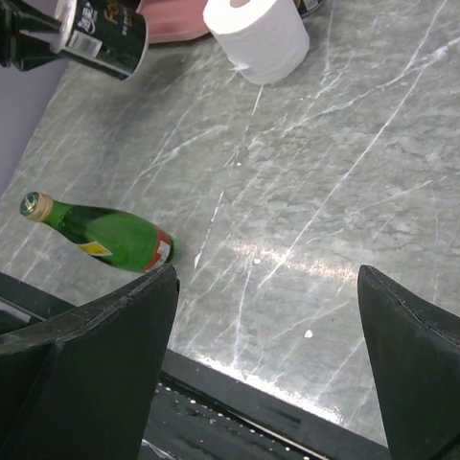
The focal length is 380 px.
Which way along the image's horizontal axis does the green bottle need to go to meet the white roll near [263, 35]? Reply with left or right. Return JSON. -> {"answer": "right"}
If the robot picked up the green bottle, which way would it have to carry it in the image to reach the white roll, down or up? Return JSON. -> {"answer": "up"}
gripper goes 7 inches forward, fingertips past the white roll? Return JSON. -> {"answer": false}
